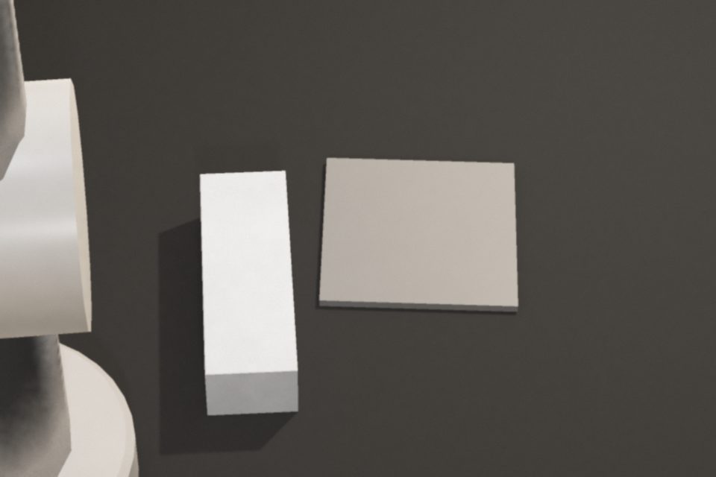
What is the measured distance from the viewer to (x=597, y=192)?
3.892 feet

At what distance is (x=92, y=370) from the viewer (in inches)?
41.50

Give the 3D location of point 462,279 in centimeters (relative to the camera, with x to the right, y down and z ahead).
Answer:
(5.5, 2.1, 113.7)

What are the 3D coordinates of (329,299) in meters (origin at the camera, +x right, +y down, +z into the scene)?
(-0.015, 0.032, 1.126)

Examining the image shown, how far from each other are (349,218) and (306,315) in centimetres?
6.8

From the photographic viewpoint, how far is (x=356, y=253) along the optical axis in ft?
3.767

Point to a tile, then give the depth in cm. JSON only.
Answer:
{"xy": [419, 235], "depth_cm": 115.7}

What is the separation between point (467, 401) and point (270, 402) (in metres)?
0.099

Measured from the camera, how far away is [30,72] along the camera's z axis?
1.244 m

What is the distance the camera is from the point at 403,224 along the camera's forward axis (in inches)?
45.76

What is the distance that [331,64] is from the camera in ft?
4.106

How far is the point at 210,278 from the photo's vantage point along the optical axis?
3.599ft

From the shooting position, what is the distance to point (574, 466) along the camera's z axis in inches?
41.84

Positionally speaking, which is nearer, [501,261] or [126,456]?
[126,456]

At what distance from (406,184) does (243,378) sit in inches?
6.96

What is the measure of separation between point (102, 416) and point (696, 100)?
0.407 metres

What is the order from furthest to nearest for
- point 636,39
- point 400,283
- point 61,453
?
point 636,39
point 400,283
point 61,453

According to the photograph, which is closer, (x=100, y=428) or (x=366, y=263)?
(x=100, y=428)
